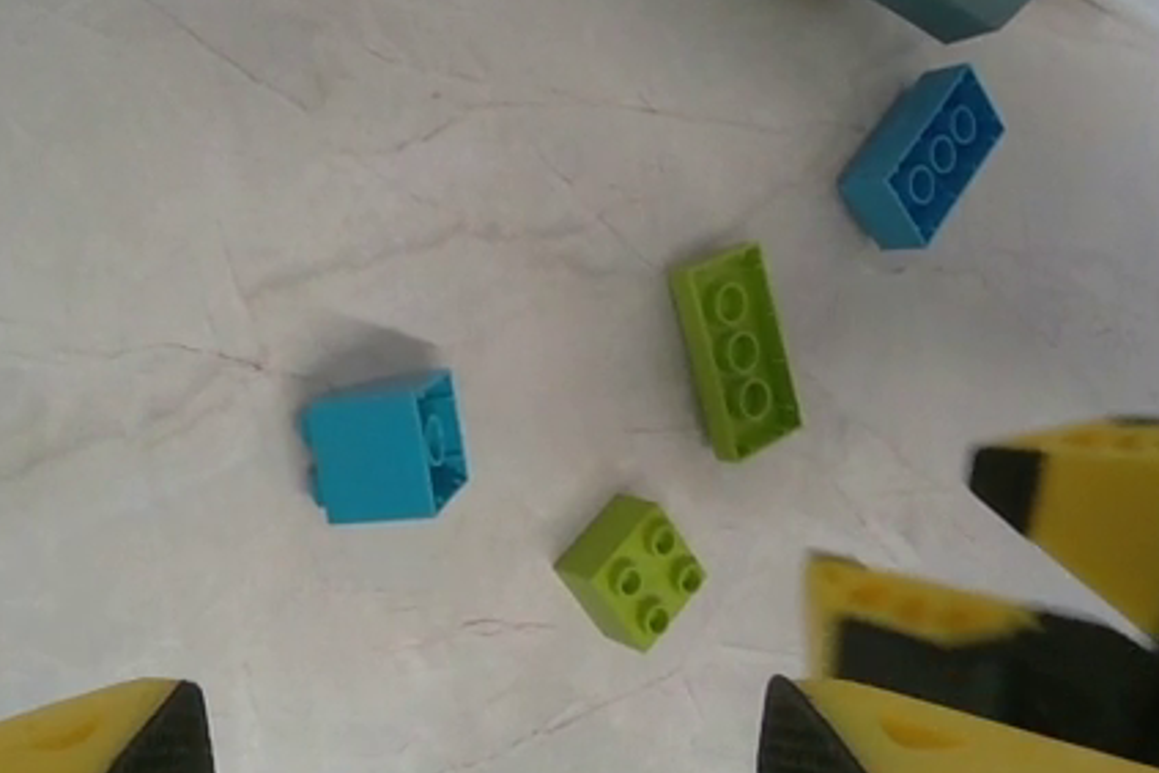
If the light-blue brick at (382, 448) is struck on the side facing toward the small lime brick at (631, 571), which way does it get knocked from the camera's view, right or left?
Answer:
left
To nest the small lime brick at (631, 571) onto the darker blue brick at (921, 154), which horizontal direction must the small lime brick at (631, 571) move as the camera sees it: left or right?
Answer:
right
